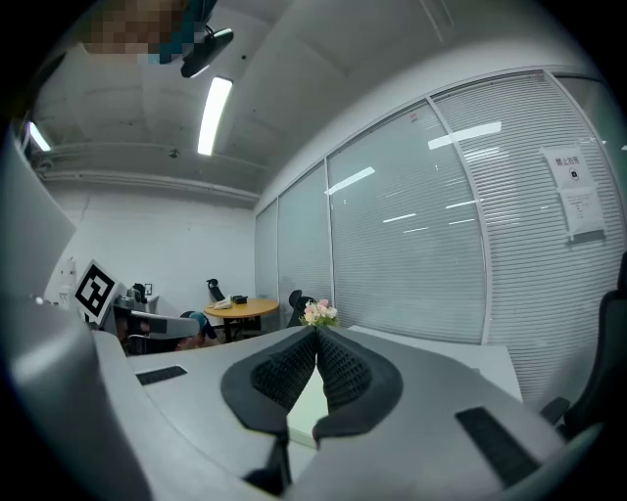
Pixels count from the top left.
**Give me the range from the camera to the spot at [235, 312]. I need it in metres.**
The spot at [235, 312] sits about 1.56 metres away.

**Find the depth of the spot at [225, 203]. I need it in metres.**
2.98 metres or so.

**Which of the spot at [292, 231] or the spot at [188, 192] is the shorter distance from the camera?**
I'd say the spot at [292, 231].

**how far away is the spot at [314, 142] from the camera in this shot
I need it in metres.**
Around 1.68 metres.

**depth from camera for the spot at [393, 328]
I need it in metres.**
Somewhere near 0.90 metres.

